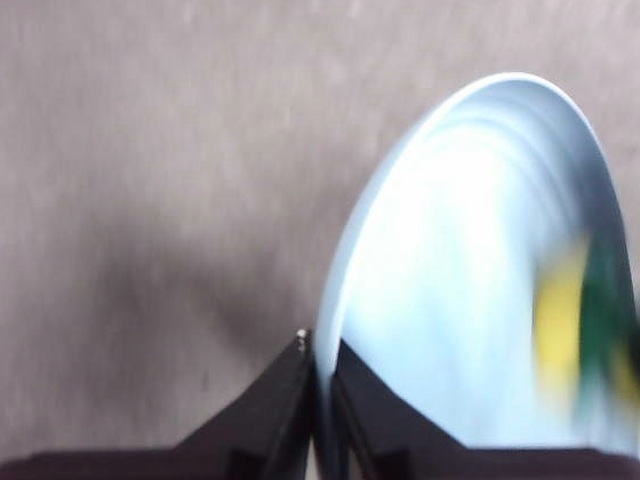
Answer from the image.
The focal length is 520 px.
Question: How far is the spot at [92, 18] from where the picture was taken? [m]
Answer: about 0.424 m

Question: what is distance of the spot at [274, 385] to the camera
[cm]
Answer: about 10.0 cm

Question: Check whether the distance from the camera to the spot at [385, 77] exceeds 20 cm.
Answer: yes

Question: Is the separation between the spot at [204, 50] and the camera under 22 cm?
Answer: no

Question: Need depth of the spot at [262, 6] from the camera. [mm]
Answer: about 468 mm

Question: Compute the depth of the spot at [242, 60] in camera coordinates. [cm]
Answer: about 43.4 cm

